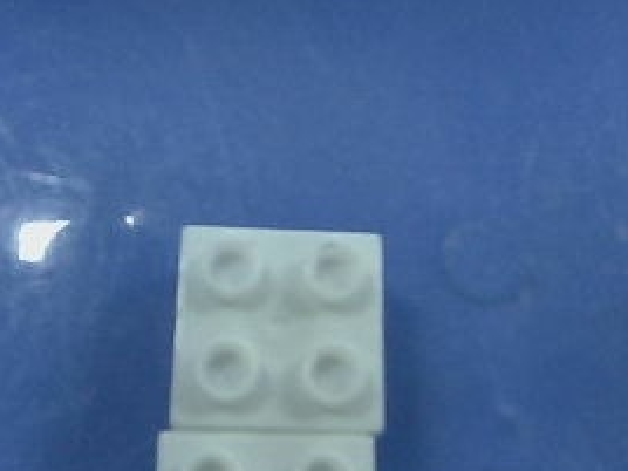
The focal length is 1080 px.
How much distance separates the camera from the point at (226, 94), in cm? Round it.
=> ~20cm.
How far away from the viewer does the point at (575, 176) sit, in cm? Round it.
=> ~20cm.
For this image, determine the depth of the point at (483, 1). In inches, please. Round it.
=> ~8in.
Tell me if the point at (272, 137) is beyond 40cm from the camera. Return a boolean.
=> False
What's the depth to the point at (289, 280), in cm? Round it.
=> ~17cm.
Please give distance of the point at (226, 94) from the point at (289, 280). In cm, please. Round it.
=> ~5cm.
